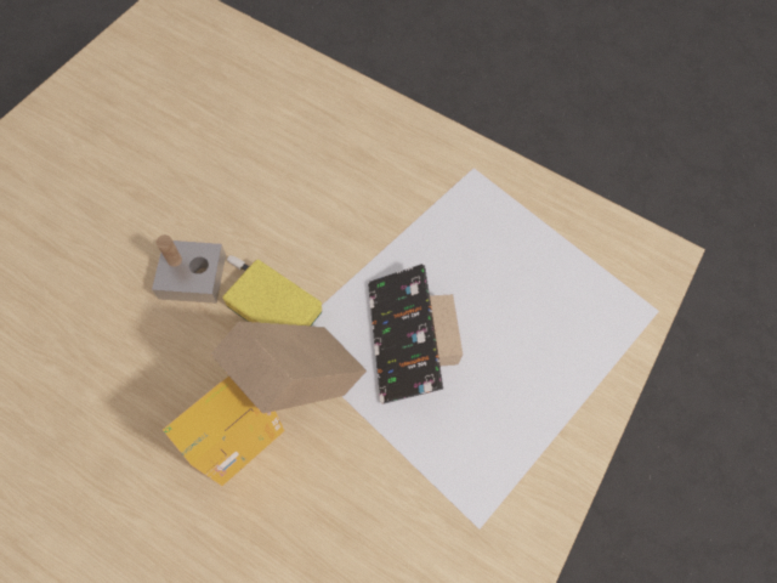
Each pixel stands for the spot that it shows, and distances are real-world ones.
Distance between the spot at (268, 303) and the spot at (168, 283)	14.0 centimeters
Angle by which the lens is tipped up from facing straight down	25 degrees
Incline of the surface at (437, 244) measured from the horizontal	0 degrees
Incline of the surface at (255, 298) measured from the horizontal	0 degrees
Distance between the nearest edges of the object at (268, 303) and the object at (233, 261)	0.7 centimeters
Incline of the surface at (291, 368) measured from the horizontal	61 degrees
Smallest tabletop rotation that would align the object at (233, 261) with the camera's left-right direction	31 degrees
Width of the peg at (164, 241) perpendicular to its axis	2.0 centimeters
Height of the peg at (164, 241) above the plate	5.2 centimeters
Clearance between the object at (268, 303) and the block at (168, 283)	1.5 centimeters
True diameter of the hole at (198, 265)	2.7 centimeters
